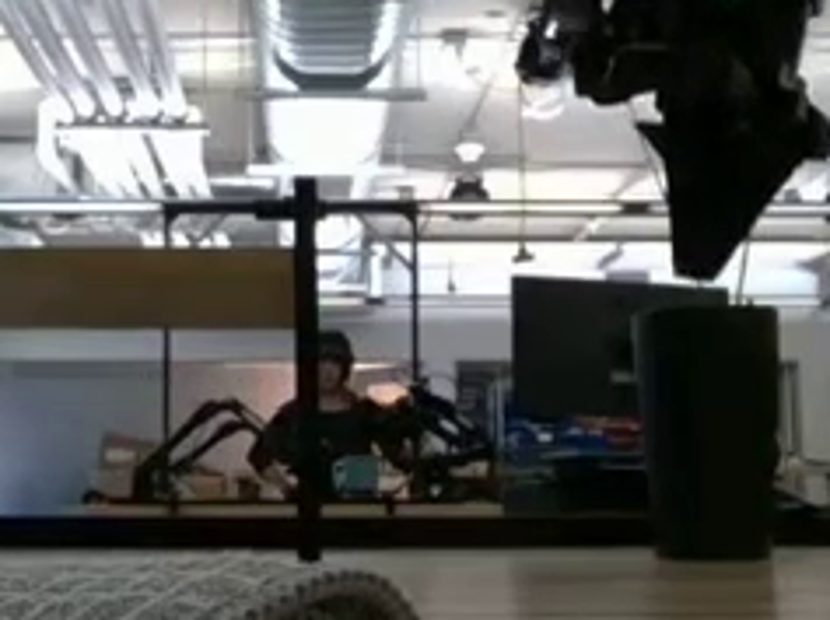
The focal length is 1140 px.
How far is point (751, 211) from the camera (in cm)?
57.2
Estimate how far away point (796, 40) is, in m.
0.540
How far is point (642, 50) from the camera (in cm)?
49.4
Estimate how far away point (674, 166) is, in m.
0.550
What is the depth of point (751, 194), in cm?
57.3
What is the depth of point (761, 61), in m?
0.534
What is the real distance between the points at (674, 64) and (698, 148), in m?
0.073
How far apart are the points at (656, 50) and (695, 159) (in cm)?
7.7
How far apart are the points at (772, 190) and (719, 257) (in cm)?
4.1
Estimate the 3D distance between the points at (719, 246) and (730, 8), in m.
0.116
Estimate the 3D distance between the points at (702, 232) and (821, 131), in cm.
10.4
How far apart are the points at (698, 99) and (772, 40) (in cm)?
8.5
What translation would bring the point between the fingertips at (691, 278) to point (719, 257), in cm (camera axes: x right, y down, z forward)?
1.5, -1.1, 0.3
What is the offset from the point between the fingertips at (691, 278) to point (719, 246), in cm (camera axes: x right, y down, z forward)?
1.5, -1.6, 0.3
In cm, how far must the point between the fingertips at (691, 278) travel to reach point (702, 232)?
3.2
